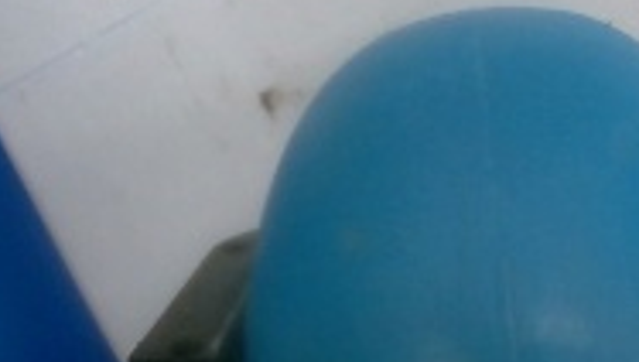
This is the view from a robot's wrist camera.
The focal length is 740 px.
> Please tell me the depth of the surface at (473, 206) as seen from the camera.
The surface at (473, 206) sits about 2.8 inches away.
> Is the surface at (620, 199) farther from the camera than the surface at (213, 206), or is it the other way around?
I think the surface at (213, 206).
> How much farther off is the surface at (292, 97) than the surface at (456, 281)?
6.4 inches more distance.
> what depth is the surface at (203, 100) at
About 9.2 inches.
